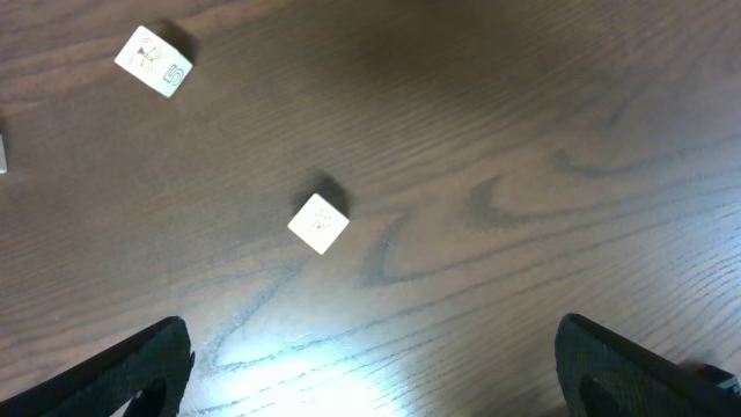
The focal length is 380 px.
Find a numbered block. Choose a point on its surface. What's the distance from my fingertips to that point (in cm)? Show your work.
Where the fingertips would meet: at (366, 345), depth: about 9.5 cm
Numbered block: at (147, 58), depth: about 24.7 cm
Forward = object depth - fingertip depth = 24.7 - 9.5 = 15.2 cm
Right of the fingertips: about -14.5 cm
Down from the fingertips: about -13.3 cm
Distance = sqrt(forward^2 + right^2 + down^2) = sqrt(15.2^2 + (-14.5)^2 + (-13.3)^2) = 24.9 cm
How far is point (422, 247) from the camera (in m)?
0.288
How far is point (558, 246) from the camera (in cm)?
29.5
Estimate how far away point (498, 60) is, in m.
0.294
